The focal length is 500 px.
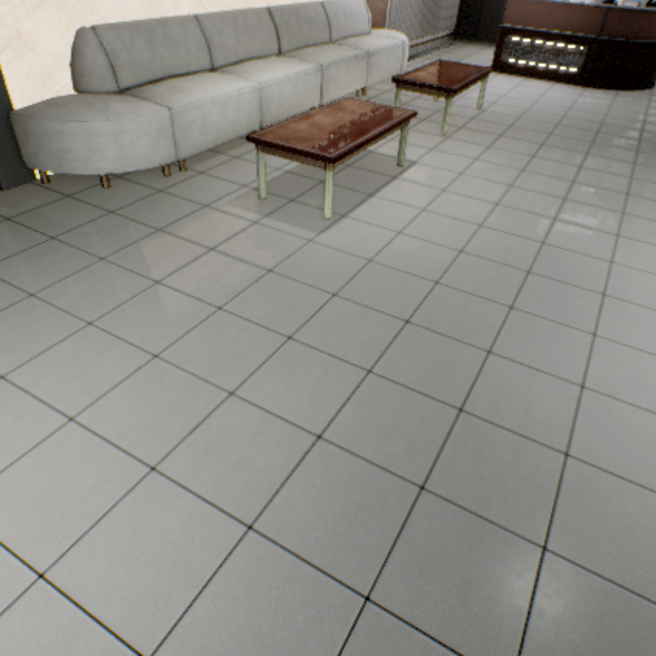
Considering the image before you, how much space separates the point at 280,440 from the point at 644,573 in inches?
58.9

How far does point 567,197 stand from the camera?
447cm

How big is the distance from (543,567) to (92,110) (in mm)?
4209

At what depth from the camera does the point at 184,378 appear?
2.52 meters

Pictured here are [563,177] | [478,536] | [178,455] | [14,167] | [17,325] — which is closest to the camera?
[478,536]

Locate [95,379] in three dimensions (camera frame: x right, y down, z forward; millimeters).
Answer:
(-1140, 248, 2499)

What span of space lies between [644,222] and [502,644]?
3.83 meters

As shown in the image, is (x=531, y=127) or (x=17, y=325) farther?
(x=531, y=127)

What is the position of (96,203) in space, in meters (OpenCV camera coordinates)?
(-1.84, -1.01, 4.00)

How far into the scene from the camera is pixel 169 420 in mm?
2316

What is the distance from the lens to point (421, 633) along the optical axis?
1.66 meters

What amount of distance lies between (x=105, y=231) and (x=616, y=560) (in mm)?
3607

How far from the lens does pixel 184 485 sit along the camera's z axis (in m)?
2.06

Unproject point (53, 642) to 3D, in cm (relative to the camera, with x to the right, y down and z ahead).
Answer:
(-85, 98, 162)

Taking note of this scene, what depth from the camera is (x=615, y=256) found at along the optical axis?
12.0ft

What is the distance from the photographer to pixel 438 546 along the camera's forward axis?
1.88 metres

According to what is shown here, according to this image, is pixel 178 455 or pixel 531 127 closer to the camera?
pixel 178 455

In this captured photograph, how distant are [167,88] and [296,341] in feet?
9.98

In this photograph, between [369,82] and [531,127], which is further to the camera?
[369,82]

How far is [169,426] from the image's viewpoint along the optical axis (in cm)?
229

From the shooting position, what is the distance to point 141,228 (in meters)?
3.71

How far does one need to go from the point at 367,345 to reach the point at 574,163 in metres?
3.95

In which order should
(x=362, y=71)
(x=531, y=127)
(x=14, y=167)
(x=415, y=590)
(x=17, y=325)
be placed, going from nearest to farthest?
(x=415, y=590) → (x=17, y=325) → (x=14, y=167) → (x=531, y=127) → (x=362, y=71)
